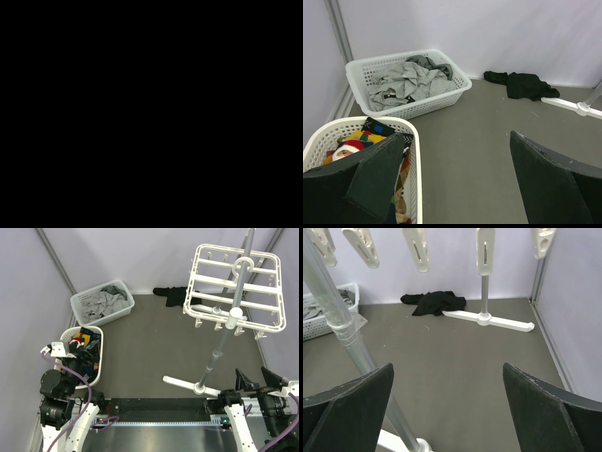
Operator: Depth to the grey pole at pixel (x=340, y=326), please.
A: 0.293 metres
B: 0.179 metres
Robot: B
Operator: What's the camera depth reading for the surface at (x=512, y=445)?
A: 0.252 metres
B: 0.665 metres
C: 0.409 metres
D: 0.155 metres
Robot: C
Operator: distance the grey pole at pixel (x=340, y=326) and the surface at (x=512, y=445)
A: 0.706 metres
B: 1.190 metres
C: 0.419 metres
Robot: C
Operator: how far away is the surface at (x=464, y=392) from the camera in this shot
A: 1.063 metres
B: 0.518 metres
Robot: B
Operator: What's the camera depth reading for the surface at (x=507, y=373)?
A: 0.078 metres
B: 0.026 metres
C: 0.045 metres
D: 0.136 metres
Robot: D
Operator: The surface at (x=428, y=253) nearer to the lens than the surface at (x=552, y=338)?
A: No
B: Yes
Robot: A
